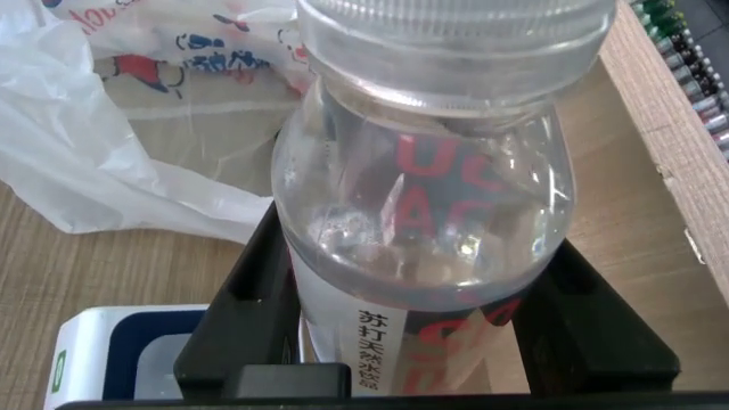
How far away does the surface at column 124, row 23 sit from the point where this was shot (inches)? 10.3 inches, roughly.
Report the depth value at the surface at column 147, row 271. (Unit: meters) 0.232 meters from the camera.
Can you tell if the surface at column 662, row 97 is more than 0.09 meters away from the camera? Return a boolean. true
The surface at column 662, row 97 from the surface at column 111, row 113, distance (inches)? ~10.7 inches
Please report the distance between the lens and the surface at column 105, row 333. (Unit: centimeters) 16.0 centimeters or so.
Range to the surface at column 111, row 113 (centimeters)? Somewhere near 14.4 centimeters.
